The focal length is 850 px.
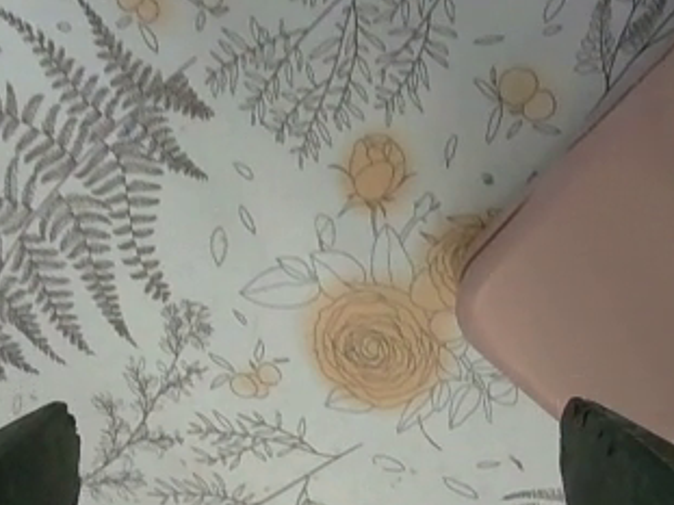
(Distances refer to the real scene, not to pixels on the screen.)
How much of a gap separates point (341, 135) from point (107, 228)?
8.4 cm

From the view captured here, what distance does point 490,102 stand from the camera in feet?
0.749

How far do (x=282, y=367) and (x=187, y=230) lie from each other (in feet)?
0.175

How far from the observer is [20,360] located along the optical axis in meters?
0.299

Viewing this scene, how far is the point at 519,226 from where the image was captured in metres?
0.210

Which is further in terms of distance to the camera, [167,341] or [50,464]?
[167,341]

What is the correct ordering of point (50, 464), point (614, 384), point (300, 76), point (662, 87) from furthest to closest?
1. point (300, 76)
2. point (614, 384)
3. point (662, 87)
4. point (50, 464)

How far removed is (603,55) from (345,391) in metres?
0.126

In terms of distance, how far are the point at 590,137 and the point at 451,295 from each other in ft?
0.221

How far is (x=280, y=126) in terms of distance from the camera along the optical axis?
24.4 cm

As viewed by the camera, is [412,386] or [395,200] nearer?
[395,200]

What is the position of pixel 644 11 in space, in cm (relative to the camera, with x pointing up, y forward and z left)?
(5.8, 21.2, -7.5)

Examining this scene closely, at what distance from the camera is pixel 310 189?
0.817 ft

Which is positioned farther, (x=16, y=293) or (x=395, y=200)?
(x=16, y=293)

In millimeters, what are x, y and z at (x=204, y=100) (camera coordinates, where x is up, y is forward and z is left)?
(43, 247, 38)

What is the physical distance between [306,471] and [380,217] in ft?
0.317

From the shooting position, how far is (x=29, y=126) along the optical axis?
263mm

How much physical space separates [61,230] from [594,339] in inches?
6.63

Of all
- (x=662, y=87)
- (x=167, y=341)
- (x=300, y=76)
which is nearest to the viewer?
(x=662, y=87)

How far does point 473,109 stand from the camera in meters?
0.230

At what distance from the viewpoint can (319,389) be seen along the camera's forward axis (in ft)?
0.899

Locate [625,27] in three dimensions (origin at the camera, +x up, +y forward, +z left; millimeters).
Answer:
(55, 214, -71)

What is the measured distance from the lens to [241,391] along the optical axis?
28.1 centimetres
